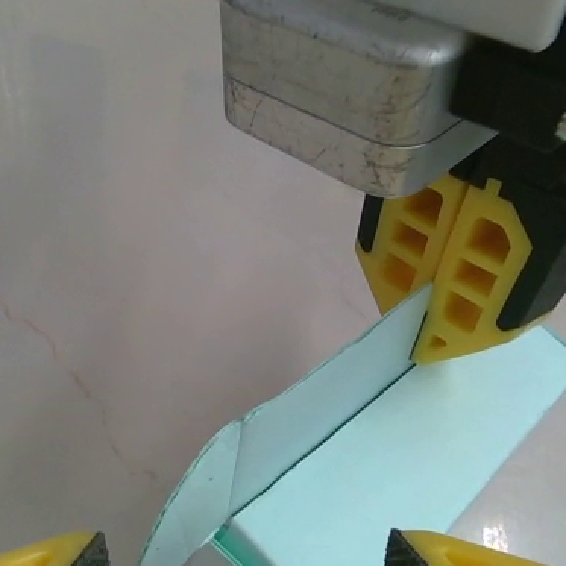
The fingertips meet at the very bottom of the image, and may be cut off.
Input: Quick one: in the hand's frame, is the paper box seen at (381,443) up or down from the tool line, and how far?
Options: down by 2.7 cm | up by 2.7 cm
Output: down by 2.7 cm
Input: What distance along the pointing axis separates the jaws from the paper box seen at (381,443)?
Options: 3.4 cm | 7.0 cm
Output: 7.0 cm
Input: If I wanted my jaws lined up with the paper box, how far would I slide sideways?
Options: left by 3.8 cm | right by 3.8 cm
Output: right by 3.8 cm
